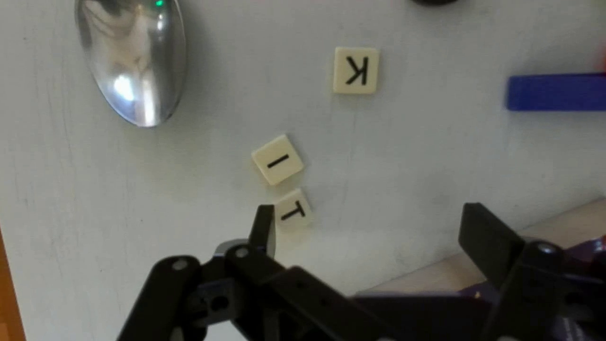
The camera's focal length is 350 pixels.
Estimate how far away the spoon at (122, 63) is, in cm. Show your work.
True span ≈ 3.5 cm
Opposite edges: (88, 63), (185, 63)
Apparent span = 185 - 88 = 97 px
Depth = focal length · true span / apparent span = 350 · 3.5 / 97 = 12.6 cm
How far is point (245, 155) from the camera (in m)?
0.162
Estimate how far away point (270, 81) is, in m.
0.151
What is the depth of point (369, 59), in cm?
14.7
